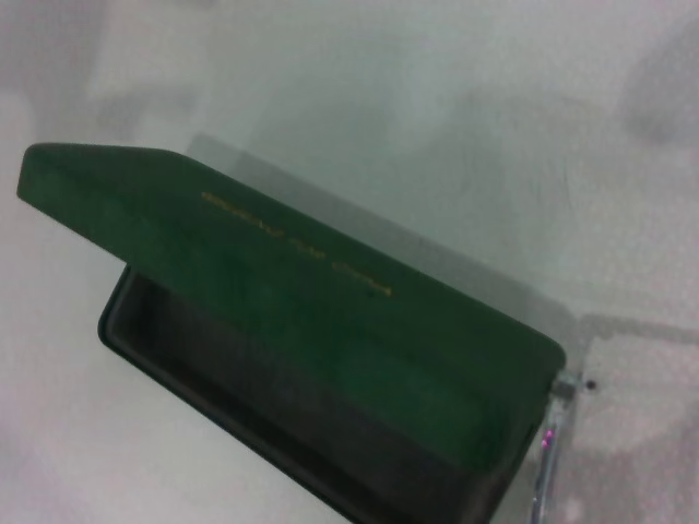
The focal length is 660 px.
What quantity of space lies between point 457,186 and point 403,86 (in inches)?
1.61

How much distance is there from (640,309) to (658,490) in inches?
2.11

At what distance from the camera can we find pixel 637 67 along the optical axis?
206 mm

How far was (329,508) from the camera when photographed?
0.231 meters

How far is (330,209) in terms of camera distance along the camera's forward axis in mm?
239

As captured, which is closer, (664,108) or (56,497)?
(664,108)

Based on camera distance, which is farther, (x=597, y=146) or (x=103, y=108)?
(x=103, y=108)

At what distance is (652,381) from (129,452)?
0.192 meters

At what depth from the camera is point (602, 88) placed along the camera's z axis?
20.9 cm

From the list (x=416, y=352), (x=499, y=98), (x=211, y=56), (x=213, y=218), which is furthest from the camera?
(x=211, y=56)

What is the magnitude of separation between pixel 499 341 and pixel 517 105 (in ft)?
0.275

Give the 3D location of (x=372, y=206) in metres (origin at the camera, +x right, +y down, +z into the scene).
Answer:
(0.006, -0.021, 0.233)

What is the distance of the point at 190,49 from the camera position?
0.877ft

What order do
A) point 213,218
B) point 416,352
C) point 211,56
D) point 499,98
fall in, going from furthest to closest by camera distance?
1. point 211,56
2. point 499,98
3. point 213,218
4. point 416,352

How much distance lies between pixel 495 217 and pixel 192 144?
12.4 centimetres

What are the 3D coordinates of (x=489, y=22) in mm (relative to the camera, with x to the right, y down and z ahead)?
(45, -81, 223)

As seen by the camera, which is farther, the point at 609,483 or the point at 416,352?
the point at 609,483

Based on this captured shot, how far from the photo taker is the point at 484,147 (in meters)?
0.220

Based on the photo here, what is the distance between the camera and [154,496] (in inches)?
10.05

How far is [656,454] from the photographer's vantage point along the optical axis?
0.648 ft

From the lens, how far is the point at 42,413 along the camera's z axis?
0.919ft

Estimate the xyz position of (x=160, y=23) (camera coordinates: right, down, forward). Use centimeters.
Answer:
(-8.1, -10.0, 27.4)

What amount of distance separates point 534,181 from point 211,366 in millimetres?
132
